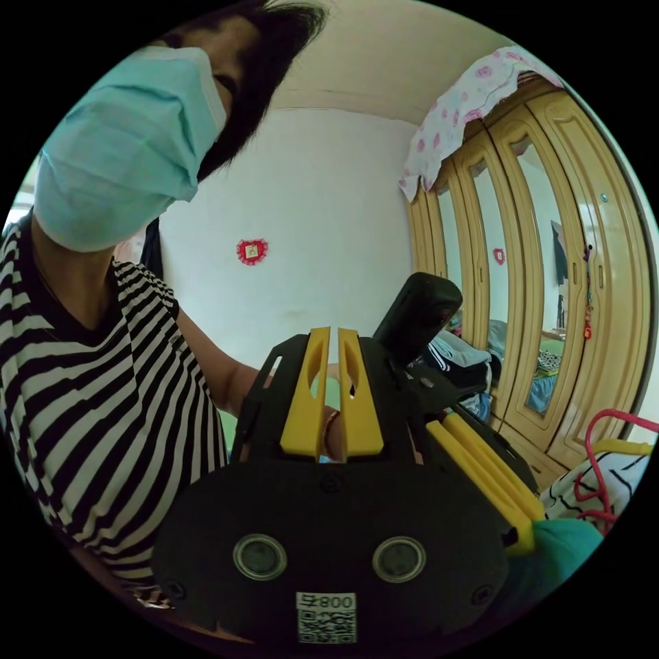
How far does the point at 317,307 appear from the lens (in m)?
1.991

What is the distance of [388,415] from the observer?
6.9cm

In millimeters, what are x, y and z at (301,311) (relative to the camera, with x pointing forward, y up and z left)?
(1970, 256, 304)

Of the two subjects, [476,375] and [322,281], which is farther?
[322,281]

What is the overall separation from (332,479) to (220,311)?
2146mm

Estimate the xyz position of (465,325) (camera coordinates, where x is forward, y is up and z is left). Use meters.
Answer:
(1.400, 0.093, -1.144)

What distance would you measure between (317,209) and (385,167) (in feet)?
3.656

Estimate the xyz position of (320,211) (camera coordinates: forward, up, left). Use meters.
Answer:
(1.818, 1.328, 0.115)

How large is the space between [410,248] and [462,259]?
0.837 metres

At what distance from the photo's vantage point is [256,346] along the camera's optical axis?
6.368 feet

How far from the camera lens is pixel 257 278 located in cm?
184.3

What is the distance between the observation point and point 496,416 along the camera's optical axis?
3.431ft

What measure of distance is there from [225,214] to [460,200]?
7.519 ft

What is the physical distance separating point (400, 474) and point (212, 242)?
92.05 inches

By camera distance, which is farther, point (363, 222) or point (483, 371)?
point (363, 222)

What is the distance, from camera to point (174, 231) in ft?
5.184

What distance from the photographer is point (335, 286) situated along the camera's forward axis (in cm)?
198.4

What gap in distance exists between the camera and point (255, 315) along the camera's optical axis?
6.220 ft

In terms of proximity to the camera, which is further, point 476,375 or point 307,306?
point 307,306

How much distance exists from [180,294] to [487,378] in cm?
295.9

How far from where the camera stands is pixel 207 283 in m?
1.763
